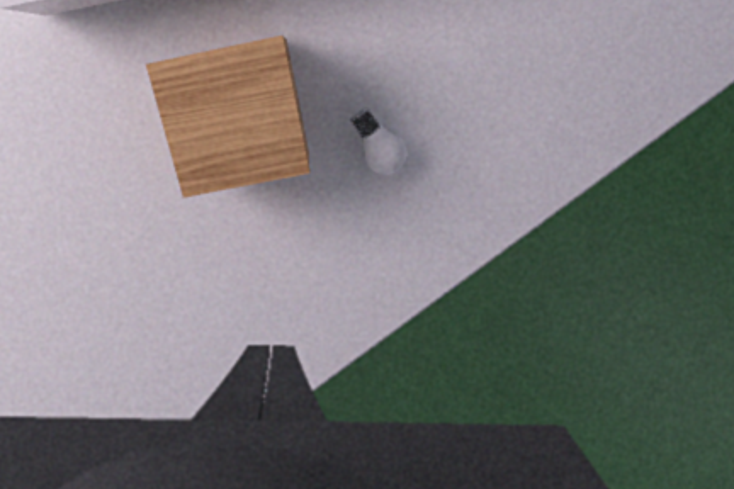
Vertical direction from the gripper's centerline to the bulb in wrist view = up
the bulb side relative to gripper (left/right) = right
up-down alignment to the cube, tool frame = up by 5.8 cm
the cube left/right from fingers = left by 2.2 cm
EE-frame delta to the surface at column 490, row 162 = right by 10.9 cm, up by 2.9 cm, forward by 16.0 cm
